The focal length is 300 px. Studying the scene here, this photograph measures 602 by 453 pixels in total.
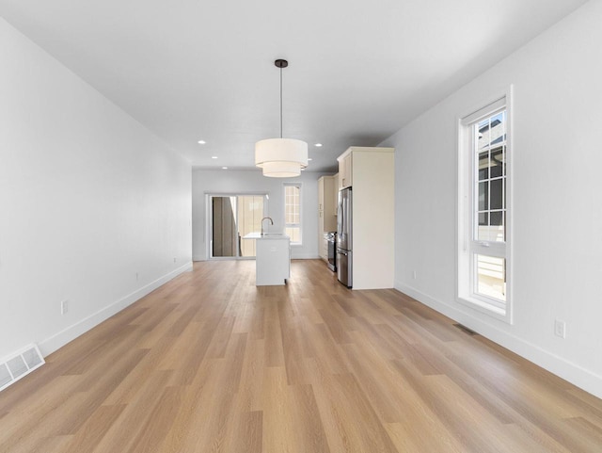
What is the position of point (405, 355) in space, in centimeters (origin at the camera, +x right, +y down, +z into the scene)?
(90, 111, 260)

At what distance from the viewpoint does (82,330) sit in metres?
3.06

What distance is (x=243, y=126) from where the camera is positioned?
4.74m

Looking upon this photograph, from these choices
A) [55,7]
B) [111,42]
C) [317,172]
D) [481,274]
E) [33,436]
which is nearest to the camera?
[33,436]

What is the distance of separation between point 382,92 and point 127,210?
11.8 feet

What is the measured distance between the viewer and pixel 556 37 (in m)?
2.29

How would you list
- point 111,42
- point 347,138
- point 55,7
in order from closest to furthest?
point 55,7
point 111,42
point 347,138

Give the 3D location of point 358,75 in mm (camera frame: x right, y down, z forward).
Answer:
(589, -1532, 3078)

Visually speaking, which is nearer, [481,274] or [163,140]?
[481,274]

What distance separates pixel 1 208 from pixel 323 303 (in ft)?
11.3

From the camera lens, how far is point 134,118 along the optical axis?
4.36 m

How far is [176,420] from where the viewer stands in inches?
68.6

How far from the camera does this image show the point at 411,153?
4.53 metres

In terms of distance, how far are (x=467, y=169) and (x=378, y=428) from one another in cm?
286

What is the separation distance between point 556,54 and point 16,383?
463 centimetres

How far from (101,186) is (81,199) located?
408 millimetres

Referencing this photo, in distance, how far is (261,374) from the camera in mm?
2271

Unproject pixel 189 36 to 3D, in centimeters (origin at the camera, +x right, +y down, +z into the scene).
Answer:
(-89, -152, 242)

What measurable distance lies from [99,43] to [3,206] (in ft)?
4.91

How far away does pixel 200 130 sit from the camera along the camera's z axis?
4941mm

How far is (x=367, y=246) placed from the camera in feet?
16.6

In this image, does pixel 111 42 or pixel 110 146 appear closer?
pixel 111 42
